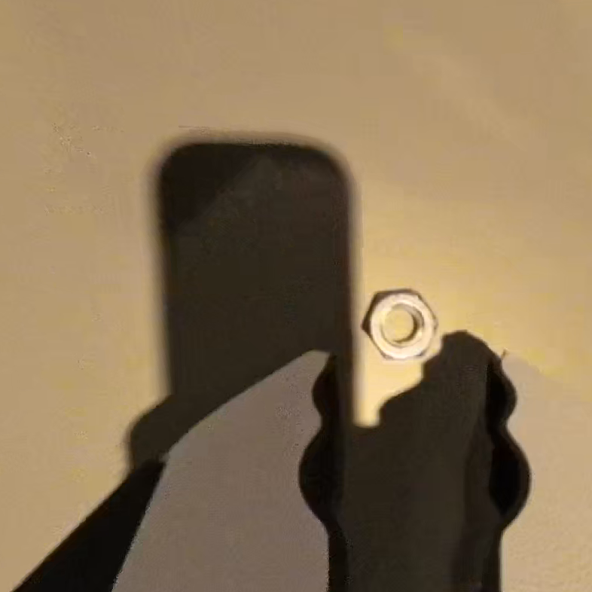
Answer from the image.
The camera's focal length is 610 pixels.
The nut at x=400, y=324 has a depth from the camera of 15.7 centimetres.
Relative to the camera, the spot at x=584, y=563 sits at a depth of 6.5 centimetres.
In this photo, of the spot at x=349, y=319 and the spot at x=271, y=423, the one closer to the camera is the spot at x=271, y=423.
